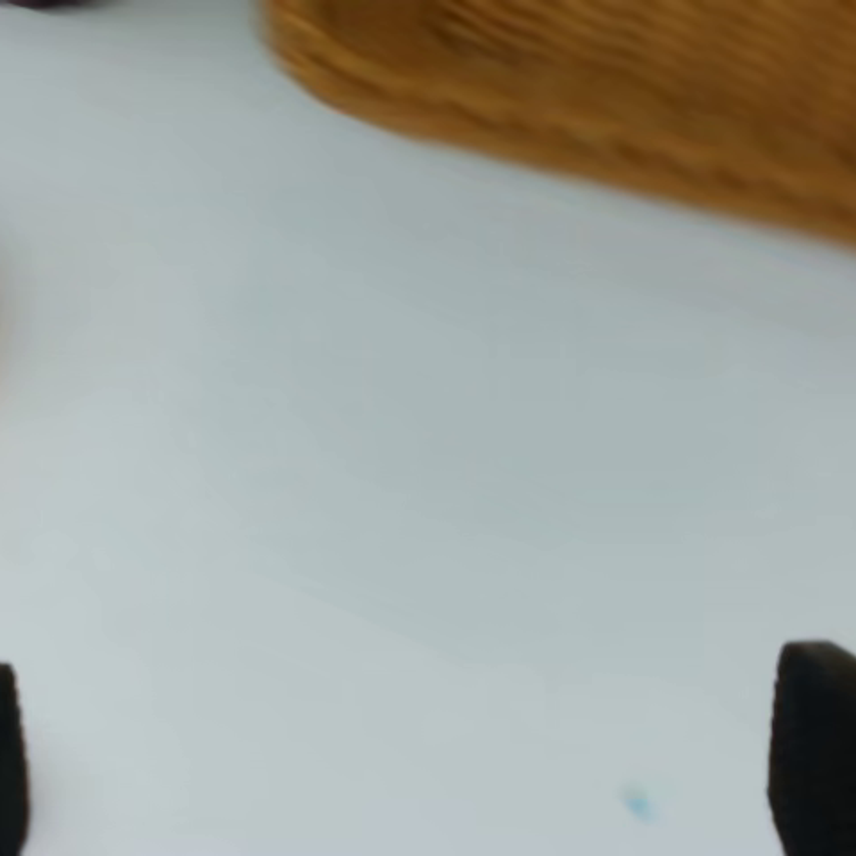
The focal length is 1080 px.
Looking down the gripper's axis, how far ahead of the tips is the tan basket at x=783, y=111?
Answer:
about 19.5 cm
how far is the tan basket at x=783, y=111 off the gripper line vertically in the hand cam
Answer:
4.0 cm up
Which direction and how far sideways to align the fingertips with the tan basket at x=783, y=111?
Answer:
11.3 cm right
